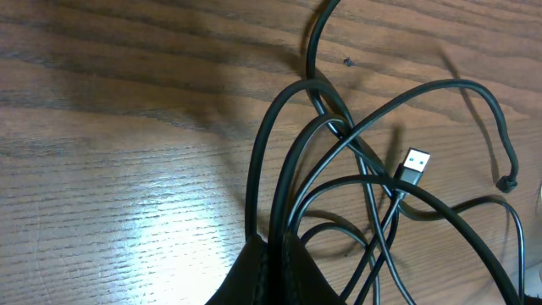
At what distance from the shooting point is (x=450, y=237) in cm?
24.9

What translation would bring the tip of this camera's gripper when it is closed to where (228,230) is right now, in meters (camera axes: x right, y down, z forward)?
(-0.024, 0.009, 0.057)

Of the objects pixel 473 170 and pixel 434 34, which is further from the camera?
pixel 473 170

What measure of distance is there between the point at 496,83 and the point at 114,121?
272 mm

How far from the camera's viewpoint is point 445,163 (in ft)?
0.714

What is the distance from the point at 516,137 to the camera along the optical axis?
25.2cm

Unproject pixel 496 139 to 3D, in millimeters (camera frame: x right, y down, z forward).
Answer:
(197, -12, 240)

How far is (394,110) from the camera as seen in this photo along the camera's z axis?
0.593ft

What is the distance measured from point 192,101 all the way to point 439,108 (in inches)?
6.87

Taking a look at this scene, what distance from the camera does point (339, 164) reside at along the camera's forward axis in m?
0.174

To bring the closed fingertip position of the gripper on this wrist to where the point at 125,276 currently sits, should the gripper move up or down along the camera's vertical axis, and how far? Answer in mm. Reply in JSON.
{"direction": "down", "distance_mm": 28}

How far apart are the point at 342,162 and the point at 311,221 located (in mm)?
43

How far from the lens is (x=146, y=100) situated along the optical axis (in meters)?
0.119

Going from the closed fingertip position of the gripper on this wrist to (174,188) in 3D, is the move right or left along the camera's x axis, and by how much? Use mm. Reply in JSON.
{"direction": "left", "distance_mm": 47}

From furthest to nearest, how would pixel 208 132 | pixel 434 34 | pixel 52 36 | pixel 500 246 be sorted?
pixel 500 246
pixel 434 34
pixel 208 132
pixel 52 36

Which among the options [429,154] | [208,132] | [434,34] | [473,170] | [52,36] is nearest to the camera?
[52,36]

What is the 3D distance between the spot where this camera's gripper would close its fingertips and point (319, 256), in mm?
104

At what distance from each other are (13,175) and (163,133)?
0.058 meters

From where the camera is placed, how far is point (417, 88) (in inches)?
7.09

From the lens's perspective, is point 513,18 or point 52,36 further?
point 513,18

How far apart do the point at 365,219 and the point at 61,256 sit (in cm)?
17.7

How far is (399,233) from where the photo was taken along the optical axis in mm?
216

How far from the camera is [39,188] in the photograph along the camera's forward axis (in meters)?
0.111

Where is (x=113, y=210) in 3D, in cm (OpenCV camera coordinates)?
(-7.3, 2.6, 12.5)

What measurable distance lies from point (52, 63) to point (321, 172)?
139mm

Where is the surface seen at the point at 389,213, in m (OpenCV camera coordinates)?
(0.084, 0.044, 0.198)
